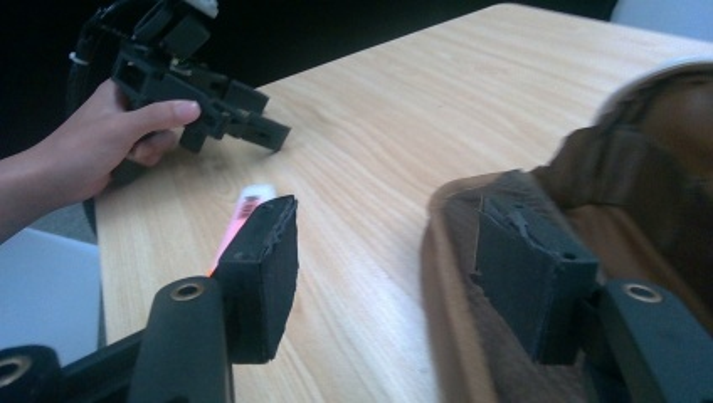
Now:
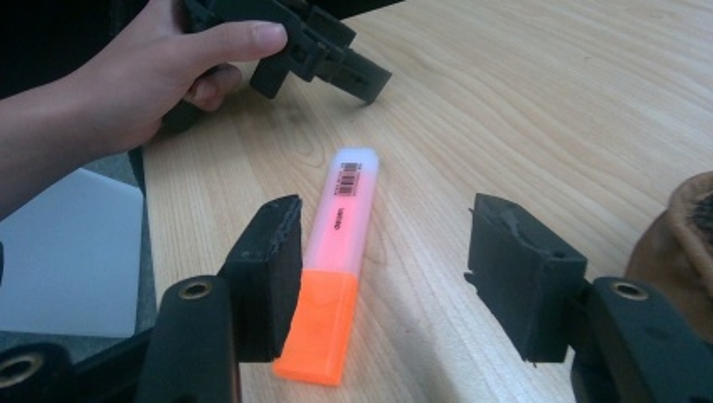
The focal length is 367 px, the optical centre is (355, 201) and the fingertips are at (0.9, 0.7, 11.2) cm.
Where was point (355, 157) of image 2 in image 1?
[257, 191]
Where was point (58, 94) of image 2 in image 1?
[24, 162]
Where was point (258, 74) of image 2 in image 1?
[185, 136]
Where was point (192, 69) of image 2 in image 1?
[130, 137]
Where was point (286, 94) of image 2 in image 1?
[213, 149]
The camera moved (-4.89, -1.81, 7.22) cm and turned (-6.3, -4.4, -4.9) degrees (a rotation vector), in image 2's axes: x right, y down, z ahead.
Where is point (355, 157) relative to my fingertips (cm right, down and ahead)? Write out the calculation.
Same point in image 1: (257, 191)
Lens distortion: small
With the camera's turn undone = (257, 191) rotated by (6.3, 4.4, 4.9) degrees = (289, 144)
Parallax in x = 289 - 355 = -66 px
Pixels from centre = 289 - 355 = -66 px
Depth = (focal length · move right - pixels from centre · move ahead) / parallax = (367 · (-4.89) - (-66) · 7.22) / (-66) = (-1794.63 - (-476.52)) / (-66) = -1318.11 / (-66) = 20.0 cm
Right of the camera = (x - centre x) · depth / focal length = (355 - 355) · 20.0 / 367 = 0.0 cm
Down from the camera = (y - centre y) · depth / focal length = (157 - 201) · 20.0 / 367 = -2.4 cm
From the fingertips = (right, down, depth) - fingertips = (0.0, -2.4, 20.0) - (0.9, 0.7, 11.2) = (-0.9, -3.1, 8.8) cm
Between the fingers? no
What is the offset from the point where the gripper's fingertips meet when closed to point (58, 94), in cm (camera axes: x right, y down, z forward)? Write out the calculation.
Same point in image 1: (24, 162)
Lens distortion: small
With the camera's turn undone = (24, 162) rotated by (6.3, 4.4, 4.9) degrees = (72, 98)
Parallax in x = 72 - 58 = 14 px
Pixels from centre = 72 - 355 = -283 px
Depth = (focal length · move right - pixels from centre · move ahead) / parallax = (367 · (-4.89) - (-283) · 7.22) / 14 = (-1794.63 - (-2043.26)) / 14 = 248.63 / 14 = 17.8 cm
Right of the camera ≈ -14.6 cm
Down from the camera ≈ -5.3 cm
From the fingertips = (right, down, depth) - fingertips = (-14.6, -5.3, 17.8) - (0.9, 0.7, 11.2) = (-15.5, -6.0, 6.6) cm
Between the fingers? no
